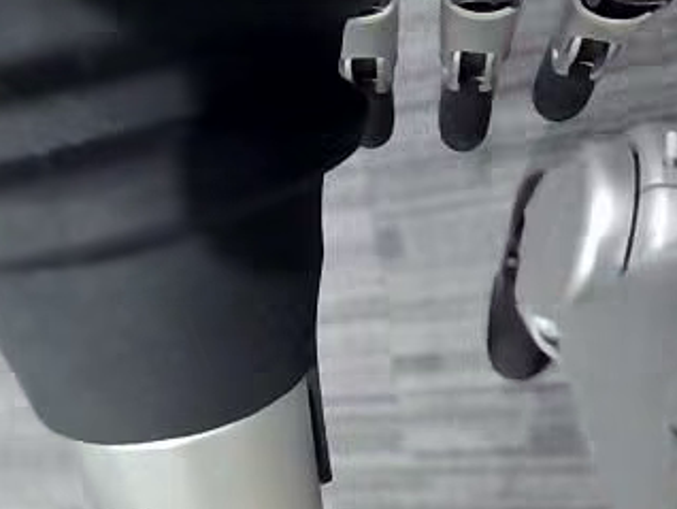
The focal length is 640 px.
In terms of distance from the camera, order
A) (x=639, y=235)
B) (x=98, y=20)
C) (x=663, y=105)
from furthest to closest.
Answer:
(x=663, y=105) > (x=639, y=235) > (x=98, y=20)

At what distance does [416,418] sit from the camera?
633 millimetres

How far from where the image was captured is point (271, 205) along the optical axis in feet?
0.27

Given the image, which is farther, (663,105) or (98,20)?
(663,105)

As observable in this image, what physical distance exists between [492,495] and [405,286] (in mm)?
224

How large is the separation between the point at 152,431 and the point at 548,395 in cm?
55.0

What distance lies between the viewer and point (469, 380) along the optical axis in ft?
2.00

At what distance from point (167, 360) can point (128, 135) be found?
0.114 feet

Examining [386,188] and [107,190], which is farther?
[386,188]

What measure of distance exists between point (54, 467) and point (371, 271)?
47.3 cm

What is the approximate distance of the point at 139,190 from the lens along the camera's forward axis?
7.0 centimetres

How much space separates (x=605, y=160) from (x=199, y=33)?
200 mm

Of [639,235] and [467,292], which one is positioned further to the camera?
[467,292]

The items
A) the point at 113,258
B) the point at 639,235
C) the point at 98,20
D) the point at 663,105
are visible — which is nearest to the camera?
the point at 98,20

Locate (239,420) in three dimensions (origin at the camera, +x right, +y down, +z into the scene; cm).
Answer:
(-1.6, 2.6, 10.1)

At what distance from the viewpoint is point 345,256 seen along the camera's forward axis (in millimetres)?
636

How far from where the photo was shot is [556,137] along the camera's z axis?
0.57 m

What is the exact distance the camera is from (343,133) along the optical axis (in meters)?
0.09

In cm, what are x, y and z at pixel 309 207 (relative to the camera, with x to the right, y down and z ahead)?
(-0.4, -0.7, 9.4)

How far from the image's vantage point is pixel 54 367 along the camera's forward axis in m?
0.10

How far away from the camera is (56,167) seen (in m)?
0.06

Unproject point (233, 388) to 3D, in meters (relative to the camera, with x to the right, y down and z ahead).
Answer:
(-0.015, 0.020, 0.095)

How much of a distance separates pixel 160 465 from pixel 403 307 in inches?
20.86
